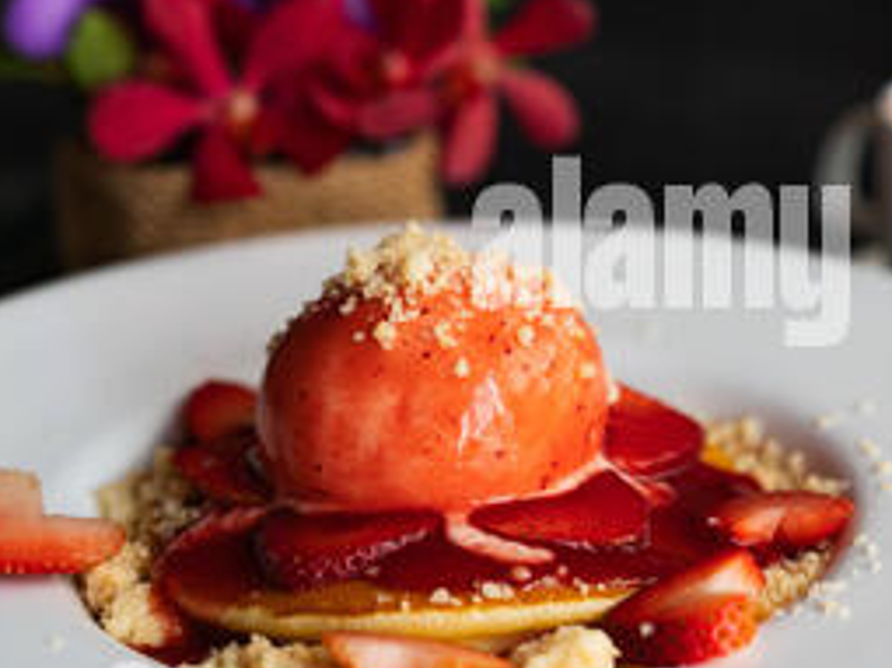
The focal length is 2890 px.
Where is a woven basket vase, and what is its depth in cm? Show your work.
Pixel: (183, 222)
Endpoints: (57, 215), (439, 183)
Size in the image = sqrt((439 - 57)**2 + (215 - 183)**2) = 383 px
Physical size ~ 9.1 cm
Depth = focal length * physical size / size in the image = 2890 * 9.1 / 383 = 68.7 cm
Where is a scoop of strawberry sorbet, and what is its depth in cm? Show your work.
Pixel: (432, 382)
Endpoints: (260, 410), (599, 358)
Size in the image = sqrt((599 - 260)**2 + (410 - 358)**2) = 343 px
Physical size ~ 6.5 cm
Depth = focal length * physical size / size in the image = 2890 * 6.5 / 343 = 54.8 cm
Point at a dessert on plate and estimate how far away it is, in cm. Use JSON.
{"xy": [432, 501], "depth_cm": 54.3}
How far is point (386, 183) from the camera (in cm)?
69.9
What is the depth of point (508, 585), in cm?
52.4
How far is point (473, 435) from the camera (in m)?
0.541
